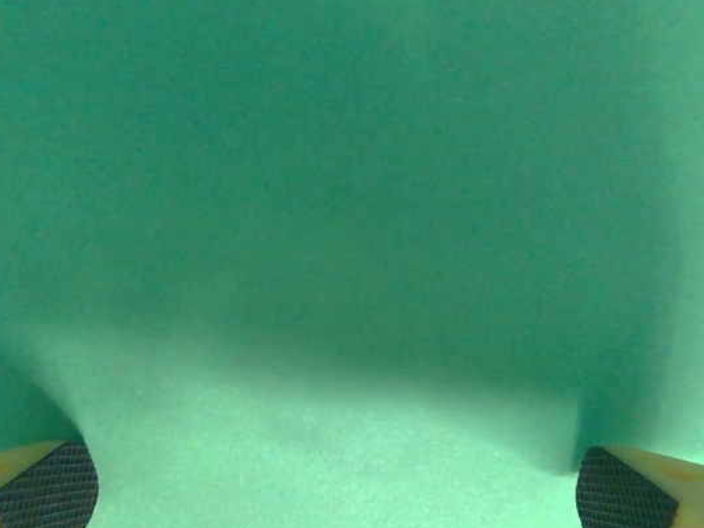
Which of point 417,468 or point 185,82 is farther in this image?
point 417,468

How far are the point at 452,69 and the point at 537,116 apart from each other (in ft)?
0.049

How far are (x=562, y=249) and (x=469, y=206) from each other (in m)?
0.017

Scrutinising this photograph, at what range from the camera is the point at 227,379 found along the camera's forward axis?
0.285 ft

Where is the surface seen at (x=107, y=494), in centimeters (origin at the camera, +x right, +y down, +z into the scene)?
(-4.5, 4.3, 9.1)

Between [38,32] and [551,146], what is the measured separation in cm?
7.7

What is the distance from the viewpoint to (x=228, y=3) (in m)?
0.072

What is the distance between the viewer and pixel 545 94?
3.11 inches

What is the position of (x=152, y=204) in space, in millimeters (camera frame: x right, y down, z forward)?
(-31, -9, 78)

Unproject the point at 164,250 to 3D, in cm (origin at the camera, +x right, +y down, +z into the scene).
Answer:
(-3.0, -0.2, 8.0)

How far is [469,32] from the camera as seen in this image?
0.076 metres

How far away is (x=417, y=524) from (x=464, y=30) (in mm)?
87

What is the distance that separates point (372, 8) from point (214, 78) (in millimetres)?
25

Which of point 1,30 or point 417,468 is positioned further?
point 417,468

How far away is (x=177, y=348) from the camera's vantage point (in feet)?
0.277

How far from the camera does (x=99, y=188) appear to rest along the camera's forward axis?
0.252ft

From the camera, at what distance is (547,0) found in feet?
0.248

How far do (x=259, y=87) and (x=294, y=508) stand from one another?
7.5 cm

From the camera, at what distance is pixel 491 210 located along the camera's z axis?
8.3 cm

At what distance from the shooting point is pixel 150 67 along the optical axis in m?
0.073
